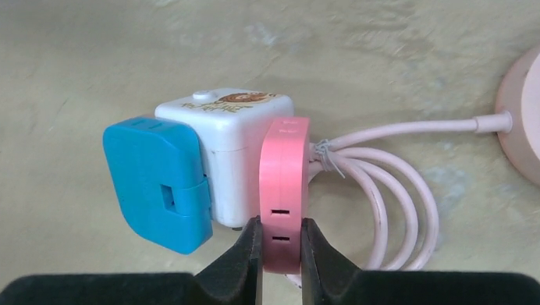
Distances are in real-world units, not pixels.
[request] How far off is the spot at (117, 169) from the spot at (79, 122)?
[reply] Estimated: 12.3cm.
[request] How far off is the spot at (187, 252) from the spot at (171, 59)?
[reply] Estimated: 15.0cm.
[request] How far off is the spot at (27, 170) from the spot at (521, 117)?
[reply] Estimated: 34.4cm.
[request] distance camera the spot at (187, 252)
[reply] 16.6cm from the camera.
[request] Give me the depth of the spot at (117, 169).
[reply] Estimated at 17.0cm.
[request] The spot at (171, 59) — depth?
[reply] Close to 25.4cm.
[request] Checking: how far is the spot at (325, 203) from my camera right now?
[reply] Approximately 22.7cm.
